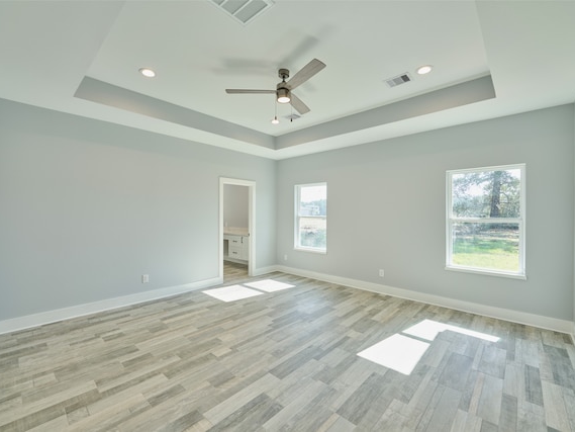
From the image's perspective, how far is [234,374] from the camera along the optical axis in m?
2.34

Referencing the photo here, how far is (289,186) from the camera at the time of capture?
6.24 meters

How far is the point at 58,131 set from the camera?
3.38m

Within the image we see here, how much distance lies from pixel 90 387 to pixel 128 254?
2218 mm

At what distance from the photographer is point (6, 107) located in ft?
9.95

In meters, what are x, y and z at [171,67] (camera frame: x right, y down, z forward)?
(-1.27, -1.61, 2.86)

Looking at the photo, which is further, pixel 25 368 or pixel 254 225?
pixel 254 225

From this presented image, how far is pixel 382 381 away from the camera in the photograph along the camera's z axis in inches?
90.4

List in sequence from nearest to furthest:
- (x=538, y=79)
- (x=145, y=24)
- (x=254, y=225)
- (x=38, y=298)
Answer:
(x=145, y=24)
(x=538, y=79)
(x=38, y=298)
(x=254, y=225)

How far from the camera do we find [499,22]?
1.91m

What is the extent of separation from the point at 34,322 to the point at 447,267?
566 cm

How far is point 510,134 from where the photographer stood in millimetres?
3613

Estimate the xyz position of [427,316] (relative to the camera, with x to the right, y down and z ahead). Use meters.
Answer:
(1.95, 1.39, 3.77)

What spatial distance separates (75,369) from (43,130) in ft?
9.47

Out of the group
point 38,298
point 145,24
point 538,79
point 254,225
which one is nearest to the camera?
point 145,24

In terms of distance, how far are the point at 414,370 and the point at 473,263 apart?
2278 millimetres

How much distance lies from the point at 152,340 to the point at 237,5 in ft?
11.0

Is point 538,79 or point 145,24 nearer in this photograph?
point 145,24

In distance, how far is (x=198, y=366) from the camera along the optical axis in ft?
8.06

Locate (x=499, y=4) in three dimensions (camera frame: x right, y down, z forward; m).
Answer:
(1.35, -1.34, 1.74)

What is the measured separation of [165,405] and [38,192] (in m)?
3.07

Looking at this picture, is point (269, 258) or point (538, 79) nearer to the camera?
point (538, 79)

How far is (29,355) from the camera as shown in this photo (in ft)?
8.44
